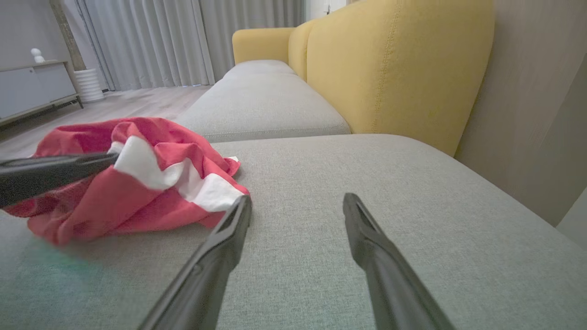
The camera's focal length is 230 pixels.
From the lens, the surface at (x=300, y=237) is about 22.6 centimetres away.
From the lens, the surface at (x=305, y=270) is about 19.7 centimetres away.
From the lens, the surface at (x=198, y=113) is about 70.2 centimetres away.
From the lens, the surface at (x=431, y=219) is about 24.8 centimetres away.
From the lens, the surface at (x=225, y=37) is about 315.8 centimetres away.
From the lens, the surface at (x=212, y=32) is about 310.7 centimetres away.
